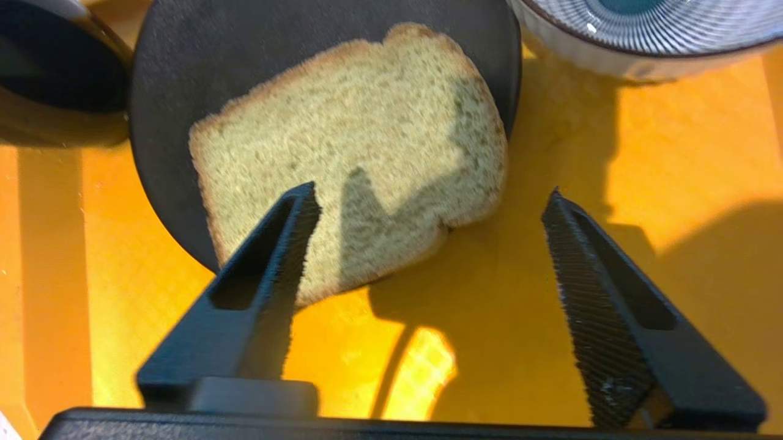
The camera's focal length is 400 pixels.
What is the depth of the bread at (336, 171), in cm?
17.1
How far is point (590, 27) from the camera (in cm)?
16.4
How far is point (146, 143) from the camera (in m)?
0.201
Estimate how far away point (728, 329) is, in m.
0.153
